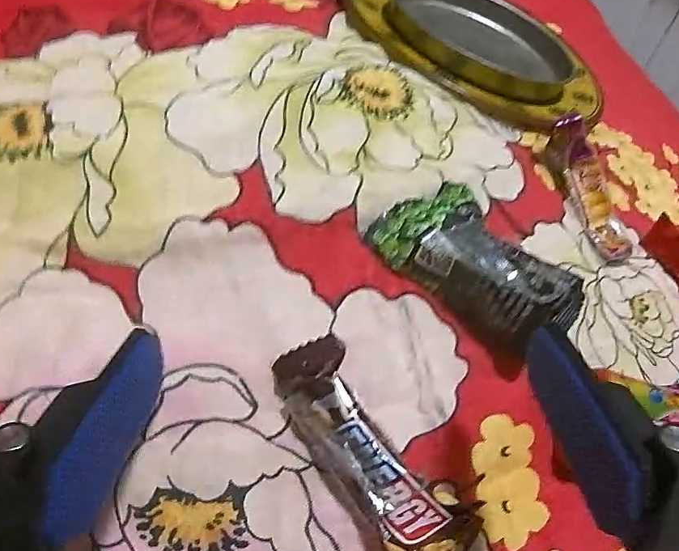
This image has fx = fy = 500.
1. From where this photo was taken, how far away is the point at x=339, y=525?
0.120 meters.
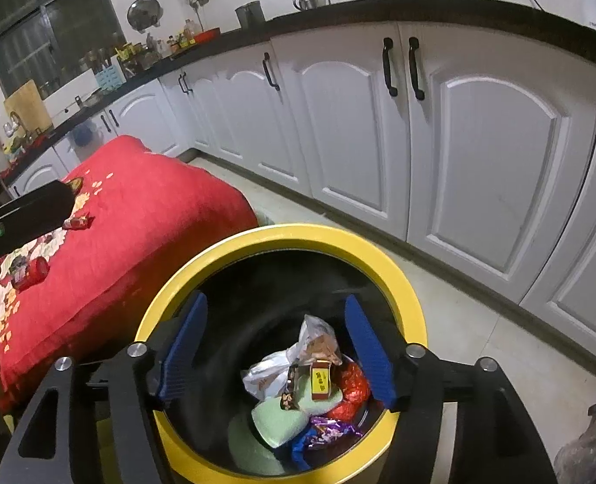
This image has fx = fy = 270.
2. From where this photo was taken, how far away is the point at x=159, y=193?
0.313 meters.
